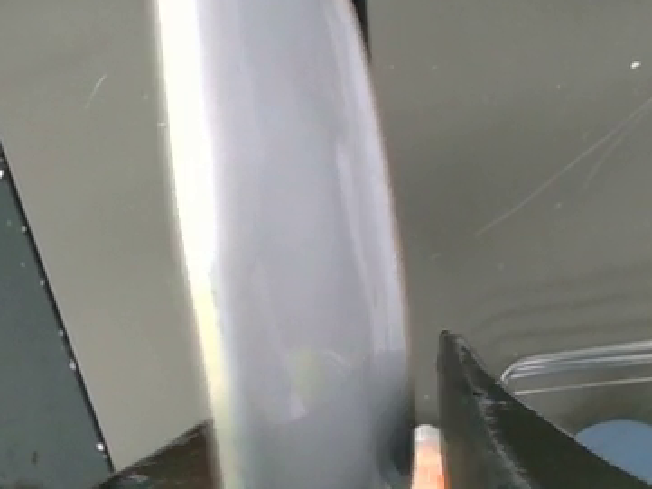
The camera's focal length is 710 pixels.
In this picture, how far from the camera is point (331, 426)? 8.6 centimeters
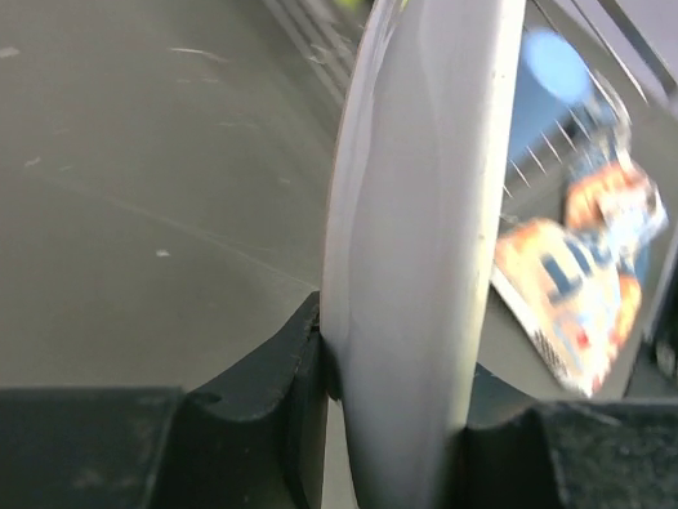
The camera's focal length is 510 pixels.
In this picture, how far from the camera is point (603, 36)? 63.1 centimeters
